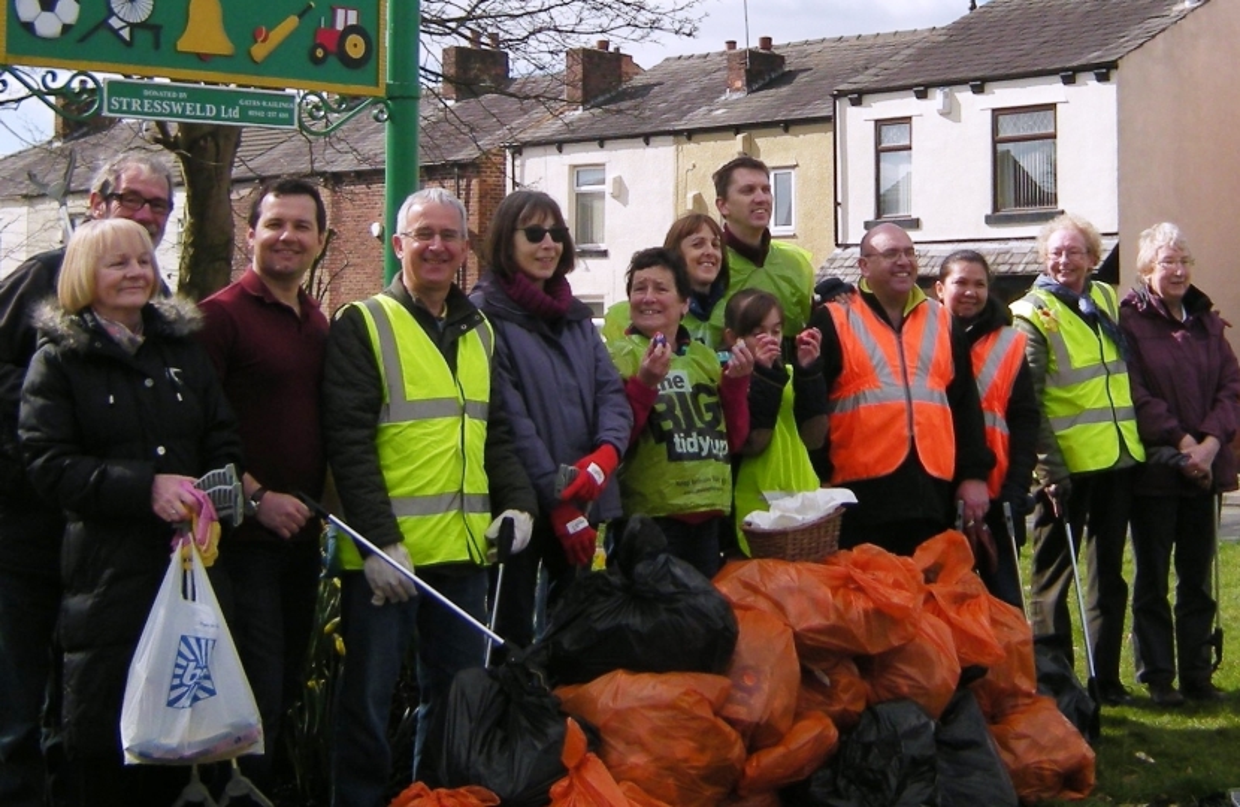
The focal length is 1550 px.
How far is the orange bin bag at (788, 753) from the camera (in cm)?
450.4
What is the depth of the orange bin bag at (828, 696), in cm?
476.6
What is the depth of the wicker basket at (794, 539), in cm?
510.5
